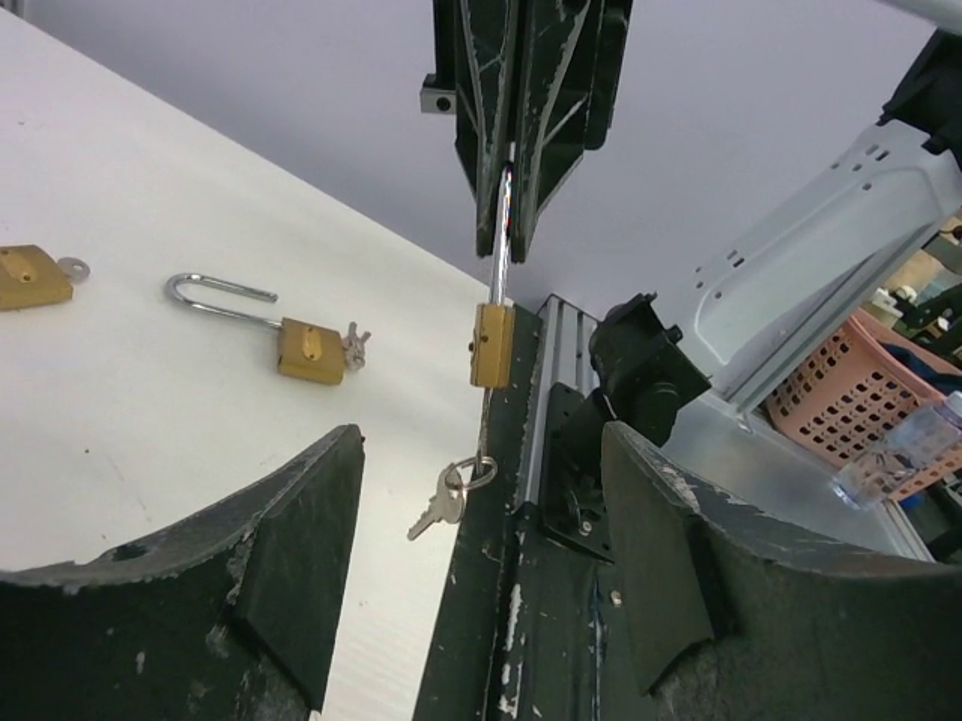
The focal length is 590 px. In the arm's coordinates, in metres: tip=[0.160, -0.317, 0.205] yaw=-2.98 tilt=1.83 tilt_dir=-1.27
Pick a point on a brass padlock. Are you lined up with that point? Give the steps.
Brass padlock: pixel (35, 278)
Going straight down, the gripper lands: below the image
Error right in the image ≈ -0.218 m
Error up in the image ≈ 0.210 m
Image right, in the arm's axes = (cos(yaw), sin(yaw)) = (cos(-2.98), sin(-2.98)) = (-0.987, -0.161)
Image up, in the arm's axes = (-sin(yaw), cos(yaw)) = (0.161, -0.987)
Move = error right × image right + error up × image up = -0.218 × (-0.987, -0.161) + 0.210 × (0.161, -0.987) = (0.249, -0.172) m
New position = tip + move = (0.160, -0.317) + (0.249, -0.172) = (0.409, -0.489) m
Length of the move = √(0.249² + (-0.172)²) = 0.303 m
Lined up (within 0.02 m)? 0.303 ≥ 0.02, so no
